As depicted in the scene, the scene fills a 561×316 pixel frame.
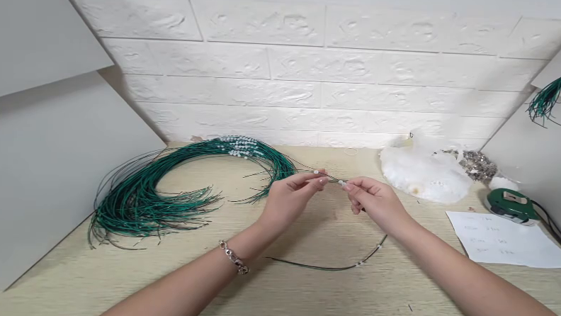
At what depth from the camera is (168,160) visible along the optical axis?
20.24 inches

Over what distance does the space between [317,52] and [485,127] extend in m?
0.435

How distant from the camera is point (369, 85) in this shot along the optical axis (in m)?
0.395

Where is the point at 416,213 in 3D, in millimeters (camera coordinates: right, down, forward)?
(235, 129, 359)

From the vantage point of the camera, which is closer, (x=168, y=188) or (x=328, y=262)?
(x=328, y=262)

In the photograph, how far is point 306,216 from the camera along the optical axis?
37.9 cm

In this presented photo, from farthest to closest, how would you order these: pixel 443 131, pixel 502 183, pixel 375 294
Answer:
pixel 443 131, pixel 502 183, pixel 375 294

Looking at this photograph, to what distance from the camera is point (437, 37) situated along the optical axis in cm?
30.5

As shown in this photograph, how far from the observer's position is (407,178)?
1.288 ft

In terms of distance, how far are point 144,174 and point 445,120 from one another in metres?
0.627

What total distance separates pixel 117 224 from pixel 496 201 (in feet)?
2.027

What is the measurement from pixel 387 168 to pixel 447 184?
0.116 metres

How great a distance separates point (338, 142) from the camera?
52.9 cm

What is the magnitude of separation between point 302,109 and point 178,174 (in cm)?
29.8

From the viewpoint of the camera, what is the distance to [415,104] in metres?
0.410

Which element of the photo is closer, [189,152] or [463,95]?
[463,95]

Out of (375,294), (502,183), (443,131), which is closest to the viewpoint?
(375,294)

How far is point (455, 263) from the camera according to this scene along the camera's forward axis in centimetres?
22.9

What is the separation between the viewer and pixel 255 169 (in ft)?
1.538

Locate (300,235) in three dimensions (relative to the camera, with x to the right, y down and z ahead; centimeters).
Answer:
(3.4, 15.4, 35.1)

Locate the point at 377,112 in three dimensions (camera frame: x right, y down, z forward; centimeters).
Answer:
(20.7, -12.9, 44.5)

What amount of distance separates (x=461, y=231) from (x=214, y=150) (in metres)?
0.501

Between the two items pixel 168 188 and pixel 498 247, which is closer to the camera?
pixel 498 247
